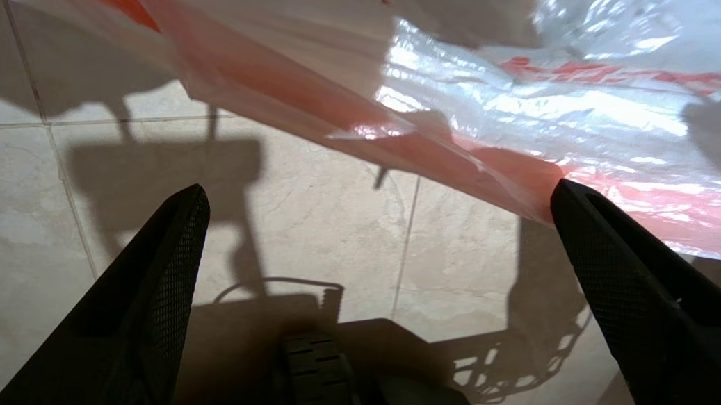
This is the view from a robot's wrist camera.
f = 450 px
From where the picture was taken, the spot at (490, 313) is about 60.3 cm away.
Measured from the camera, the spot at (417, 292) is 53.8 cm away.
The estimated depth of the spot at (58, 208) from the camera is 35.2 cm.
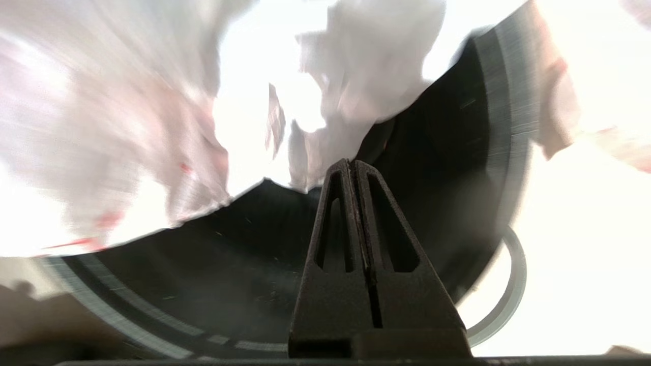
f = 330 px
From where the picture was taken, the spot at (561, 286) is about 43.3 cm away.
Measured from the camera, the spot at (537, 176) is 39.2 cm away.
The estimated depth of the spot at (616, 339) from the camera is 44.8 cm.
